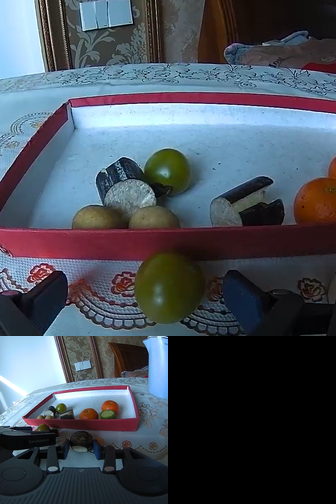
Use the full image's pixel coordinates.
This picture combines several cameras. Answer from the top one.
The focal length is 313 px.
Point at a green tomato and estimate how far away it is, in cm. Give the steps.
Pixel: (167, 170)
Endpoints: (156, 151), (180, 192)
Span in pixels = √((180 - 156)² + (192 - 151)²) = 48 px
Actual span ≈ 3.3 cm
Distance = focal length × actual span / span in pixels = 313 × 3.3 / 48 = 21.5 cm
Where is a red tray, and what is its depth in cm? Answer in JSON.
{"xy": [207, 244], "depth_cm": 16.0}
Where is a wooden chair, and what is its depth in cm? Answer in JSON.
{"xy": [269, 3], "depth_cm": 113.1}
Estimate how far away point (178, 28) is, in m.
1.043
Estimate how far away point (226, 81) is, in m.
0.453
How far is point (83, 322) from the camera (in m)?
0.150
